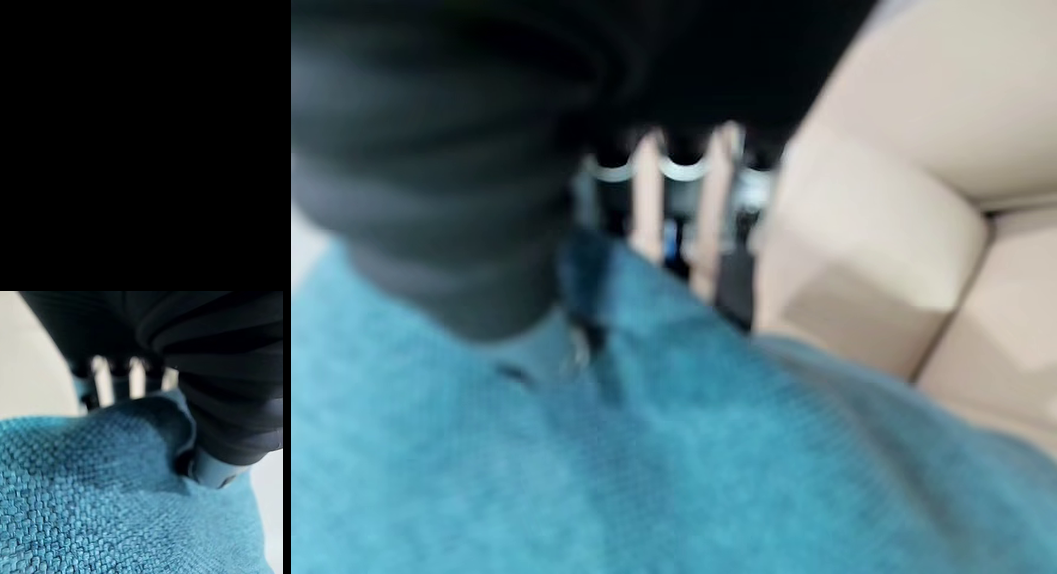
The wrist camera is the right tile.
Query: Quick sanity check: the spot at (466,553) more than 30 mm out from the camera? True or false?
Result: True.
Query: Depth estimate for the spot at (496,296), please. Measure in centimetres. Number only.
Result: 6
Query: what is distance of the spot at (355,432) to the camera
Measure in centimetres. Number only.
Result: 7
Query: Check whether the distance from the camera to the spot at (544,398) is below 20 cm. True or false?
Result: True.
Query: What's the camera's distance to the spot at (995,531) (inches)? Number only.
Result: 3
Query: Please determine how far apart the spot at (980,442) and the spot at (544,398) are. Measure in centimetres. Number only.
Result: 11
